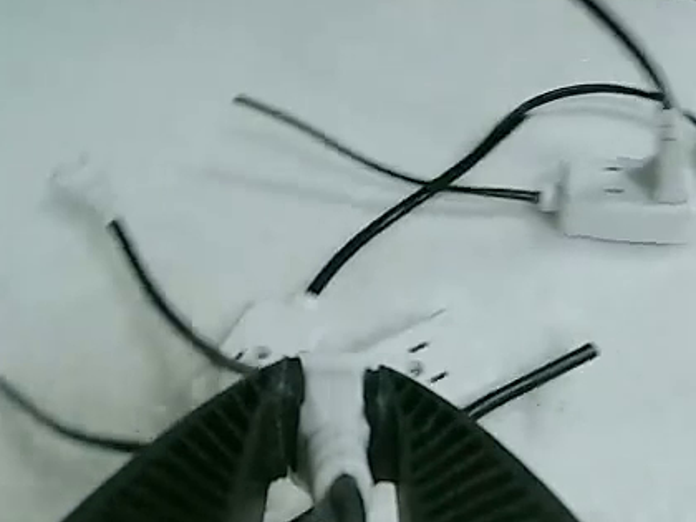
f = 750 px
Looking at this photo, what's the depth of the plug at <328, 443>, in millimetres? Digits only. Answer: 119
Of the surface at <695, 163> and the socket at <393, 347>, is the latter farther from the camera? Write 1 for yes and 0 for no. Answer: 0
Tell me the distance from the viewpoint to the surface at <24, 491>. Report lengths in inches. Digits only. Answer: 9.6
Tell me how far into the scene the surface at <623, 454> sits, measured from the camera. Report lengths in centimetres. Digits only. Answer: 24.4
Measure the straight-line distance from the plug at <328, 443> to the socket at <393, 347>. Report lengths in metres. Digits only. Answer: 0.152
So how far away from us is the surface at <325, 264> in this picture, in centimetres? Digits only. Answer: 29.8
